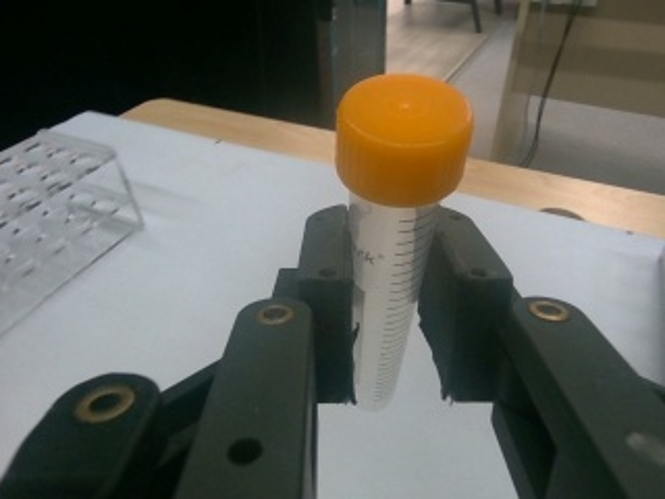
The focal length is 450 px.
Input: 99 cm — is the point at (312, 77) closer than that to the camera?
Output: No.
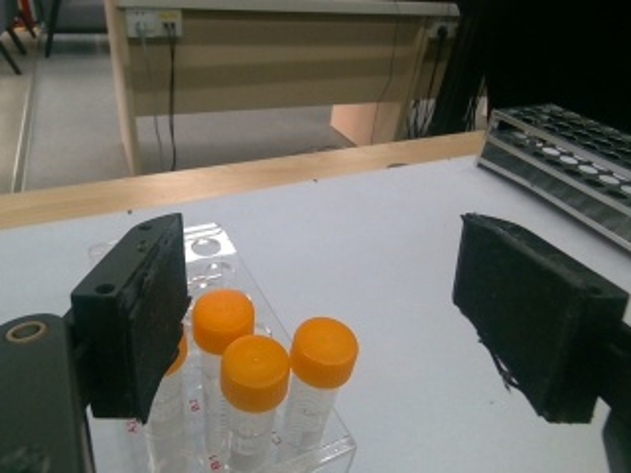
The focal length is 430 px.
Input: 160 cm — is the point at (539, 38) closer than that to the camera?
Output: Yes.
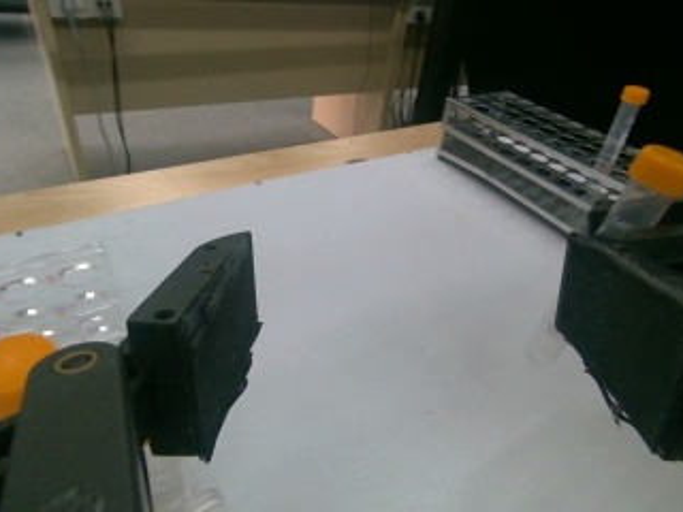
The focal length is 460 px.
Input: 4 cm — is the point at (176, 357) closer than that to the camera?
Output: No.
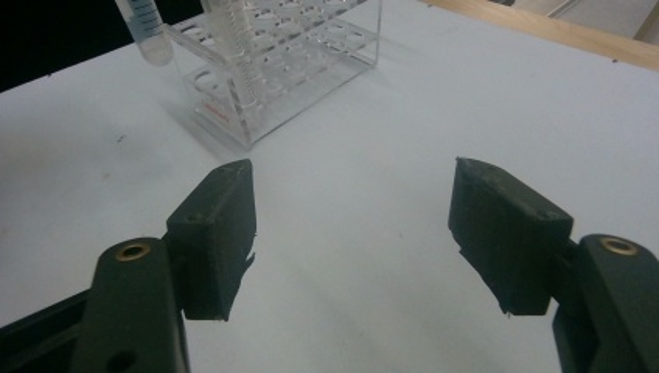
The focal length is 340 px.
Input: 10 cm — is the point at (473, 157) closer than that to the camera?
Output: No.
